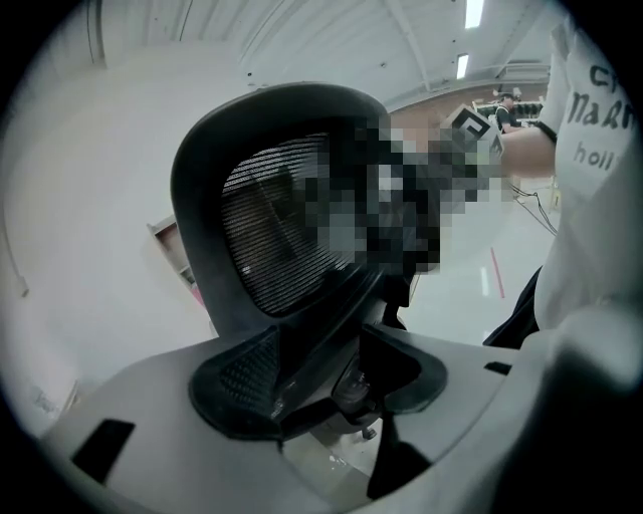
1. How far into the scene is pixel (187,314), counting from the camera?
About 660 millimeters.
